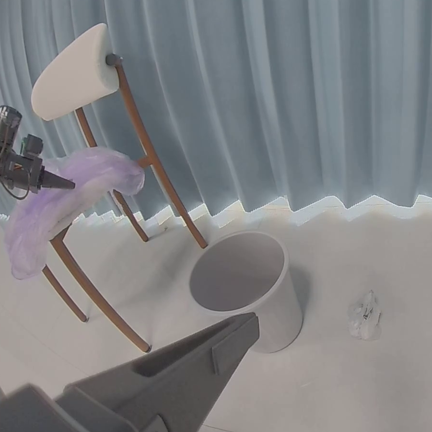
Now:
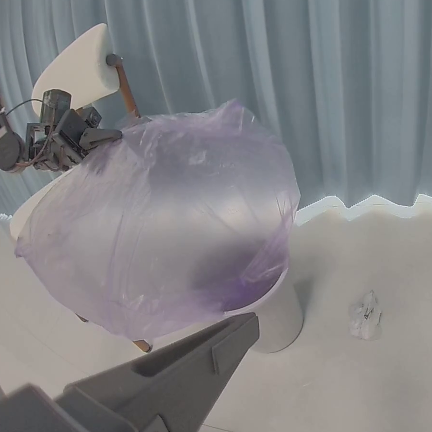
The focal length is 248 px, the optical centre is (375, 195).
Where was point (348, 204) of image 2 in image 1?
[348, 204]
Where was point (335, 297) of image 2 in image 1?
[334, 297]
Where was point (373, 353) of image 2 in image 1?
[373, 353]
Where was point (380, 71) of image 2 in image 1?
[379, 71]
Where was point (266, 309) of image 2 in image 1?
[266, 309]
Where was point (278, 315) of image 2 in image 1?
[277, 315]
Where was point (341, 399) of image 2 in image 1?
[340, 399]
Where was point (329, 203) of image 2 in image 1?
[329, 203]
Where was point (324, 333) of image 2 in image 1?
[324, 333]
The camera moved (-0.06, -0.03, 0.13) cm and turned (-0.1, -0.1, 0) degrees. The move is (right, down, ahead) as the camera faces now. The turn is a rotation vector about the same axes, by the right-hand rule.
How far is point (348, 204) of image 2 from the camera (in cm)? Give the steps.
Same point in image 1: (348, 204)
Lens distortion: small
With the camera's turn undone = (348, 204) rotated by (0.1, 0.1, 0) degrees = (348, 204)
Disparity in x = 348 - 348 = 0 px, too small to triangulate
Estimated depth ≈ 92.6 cm
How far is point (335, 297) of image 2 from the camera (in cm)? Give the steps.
Same point in image 1: (334, 297)
Lens distortion: too large to triangulate
Estimated depth ≈ 65.9 cm
